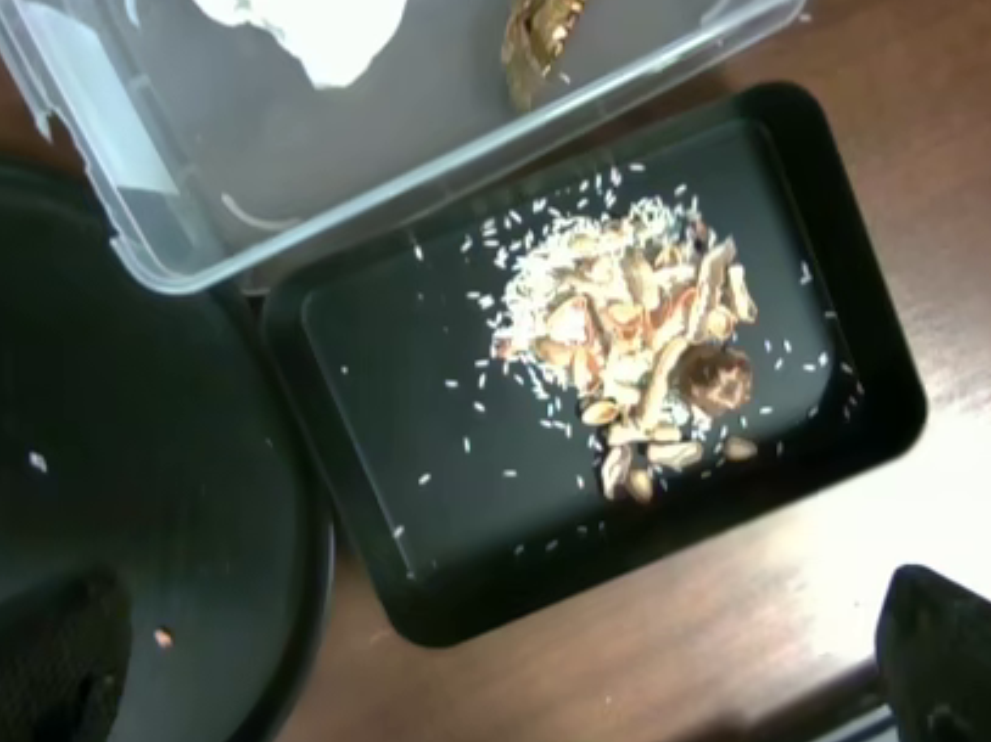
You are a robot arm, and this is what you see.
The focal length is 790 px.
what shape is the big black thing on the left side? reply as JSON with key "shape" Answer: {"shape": "round"}
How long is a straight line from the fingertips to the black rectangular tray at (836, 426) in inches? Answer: 13.9 inches
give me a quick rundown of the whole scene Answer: A black tray with a heap of rice-like white grains and tan, shell-like scraps sits on a brown wooden surface, with loose grains scattered around the heap. A clear plastic container holding something white and a crumpled gold-brown piece is at the top, and a large round black item is on the left. Dark gripper parts show at the lower left and right edges.
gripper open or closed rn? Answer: Open, fingers wide apart
